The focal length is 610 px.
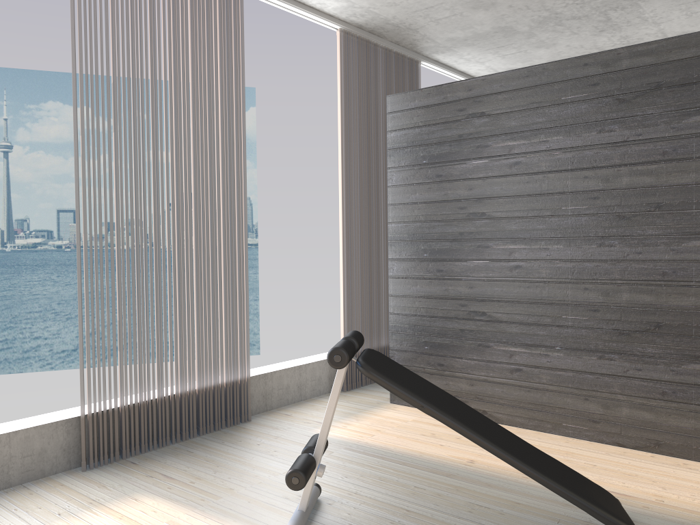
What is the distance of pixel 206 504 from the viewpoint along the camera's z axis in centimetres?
262

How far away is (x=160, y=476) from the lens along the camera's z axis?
9.69 feet

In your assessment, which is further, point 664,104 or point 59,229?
point 59,229

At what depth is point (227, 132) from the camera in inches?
147

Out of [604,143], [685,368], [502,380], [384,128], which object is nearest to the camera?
[685,368]

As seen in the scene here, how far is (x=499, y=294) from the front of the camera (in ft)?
12.2

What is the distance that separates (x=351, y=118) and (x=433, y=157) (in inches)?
37.0

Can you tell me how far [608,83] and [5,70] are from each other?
32.3 meters

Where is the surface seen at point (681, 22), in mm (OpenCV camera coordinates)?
(2519, -1818, 4600)

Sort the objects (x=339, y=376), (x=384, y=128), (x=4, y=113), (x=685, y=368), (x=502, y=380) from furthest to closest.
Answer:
1. (x=4, y=113)
2. (x=384, y=128)
3. (x=502, y=380)
4. (x=685, y=368)
5. (x=339, y=376)

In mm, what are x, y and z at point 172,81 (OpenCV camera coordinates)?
(-1013, -1036, 3461)

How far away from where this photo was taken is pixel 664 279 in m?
3.12

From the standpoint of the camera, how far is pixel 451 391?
3936 millimetres

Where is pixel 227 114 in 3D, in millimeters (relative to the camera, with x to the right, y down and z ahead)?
(-752, -911, 3734)

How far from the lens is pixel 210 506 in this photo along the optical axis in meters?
2.60

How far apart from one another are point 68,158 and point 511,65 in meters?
29.0

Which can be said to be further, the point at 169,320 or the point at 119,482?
the point at 169,320

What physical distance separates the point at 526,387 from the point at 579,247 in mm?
895

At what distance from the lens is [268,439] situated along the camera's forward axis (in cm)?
348

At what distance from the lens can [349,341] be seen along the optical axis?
232 centimetres

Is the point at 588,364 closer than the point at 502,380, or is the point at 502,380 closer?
the point at 588,364

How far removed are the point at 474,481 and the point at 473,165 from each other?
6.24 feet

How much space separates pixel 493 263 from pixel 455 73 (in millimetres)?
2725
